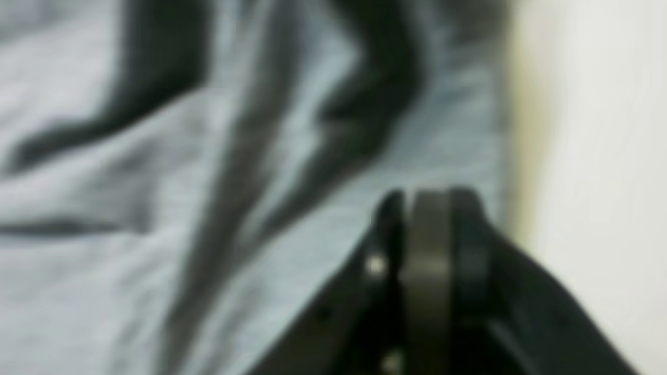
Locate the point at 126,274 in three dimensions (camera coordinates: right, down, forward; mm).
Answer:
(-84, 37, 258)

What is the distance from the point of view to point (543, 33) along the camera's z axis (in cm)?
16.1

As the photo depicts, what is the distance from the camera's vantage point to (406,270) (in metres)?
0.09

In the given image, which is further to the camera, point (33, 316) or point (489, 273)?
point (33, 316)

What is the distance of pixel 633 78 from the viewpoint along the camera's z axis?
5.74 inches

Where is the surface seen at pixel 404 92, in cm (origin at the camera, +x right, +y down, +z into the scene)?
(2.3, -3.0, 18.8)

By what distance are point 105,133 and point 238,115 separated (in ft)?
0.27

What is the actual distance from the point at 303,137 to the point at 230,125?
0.101 ft

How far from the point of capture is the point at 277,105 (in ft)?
0.70

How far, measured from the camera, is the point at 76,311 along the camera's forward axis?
0.28m

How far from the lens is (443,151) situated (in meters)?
0.18

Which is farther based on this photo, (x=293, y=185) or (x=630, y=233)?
(x=293, y=185)

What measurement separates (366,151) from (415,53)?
0.114 ft

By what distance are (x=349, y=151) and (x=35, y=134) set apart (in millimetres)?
169

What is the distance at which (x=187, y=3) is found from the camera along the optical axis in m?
0.25

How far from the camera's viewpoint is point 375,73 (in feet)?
0.63

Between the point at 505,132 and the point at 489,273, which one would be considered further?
the point at 505,132

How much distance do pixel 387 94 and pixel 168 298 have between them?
0.12m

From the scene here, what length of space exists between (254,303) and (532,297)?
0.15 m

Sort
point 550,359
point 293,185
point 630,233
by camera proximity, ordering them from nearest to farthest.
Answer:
point 550,359
point 630,233
point 293,185

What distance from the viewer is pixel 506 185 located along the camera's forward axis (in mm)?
164

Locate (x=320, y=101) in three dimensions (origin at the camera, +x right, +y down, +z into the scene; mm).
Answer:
(-3, -28, 200)

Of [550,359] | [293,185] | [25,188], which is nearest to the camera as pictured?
[550,359]
